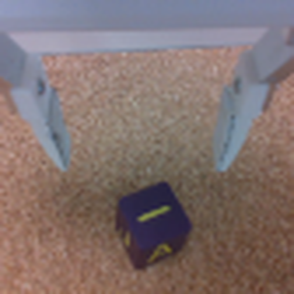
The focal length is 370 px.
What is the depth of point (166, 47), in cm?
31.2
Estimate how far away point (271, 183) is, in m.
0.280
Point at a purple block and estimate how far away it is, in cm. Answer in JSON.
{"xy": [152, 222], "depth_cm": 21.1}
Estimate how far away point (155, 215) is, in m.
0.214
